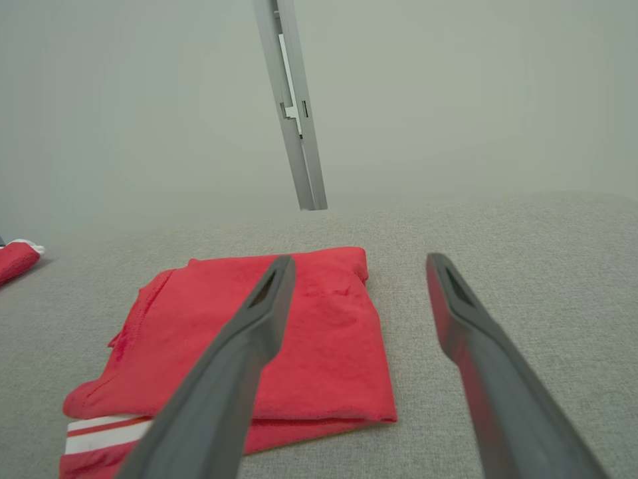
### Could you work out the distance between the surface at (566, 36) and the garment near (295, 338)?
They're about 30.3 inches apart.

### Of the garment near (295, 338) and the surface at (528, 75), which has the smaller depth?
Pretty sure it's the garment near (295, 338).

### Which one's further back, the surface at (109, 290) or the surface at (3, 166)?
It's the surface at (3, 166).

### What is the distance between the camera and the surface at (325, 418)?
Roughly 7.9 inches from the viewpoint.

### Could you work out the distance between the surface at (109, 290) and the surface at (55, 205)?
About 32.3 inches apart.

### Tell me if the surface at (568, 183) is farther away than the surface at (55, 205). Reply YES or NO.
NO

